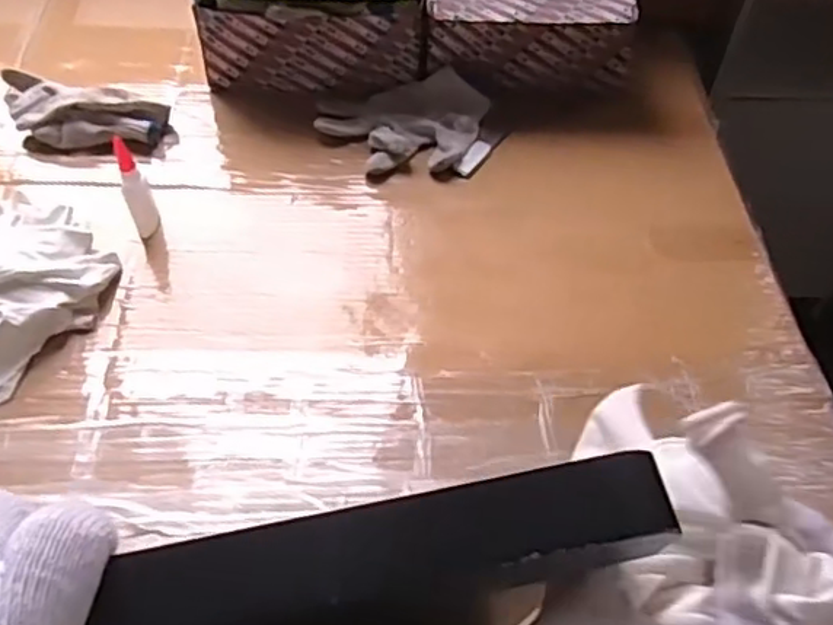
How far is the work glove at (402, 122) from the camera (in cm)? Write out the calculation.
Edges: (324, 136), (479, 91)
Real size ≈ 17.7 cm
Apparent size = √((479 - 324)² + (136 - 91)²) = 161 px
Focal length ≈ 810 px
Depth = focal length × real size / apparent size = 810 × 17.7 / 161 = 89.0 cm
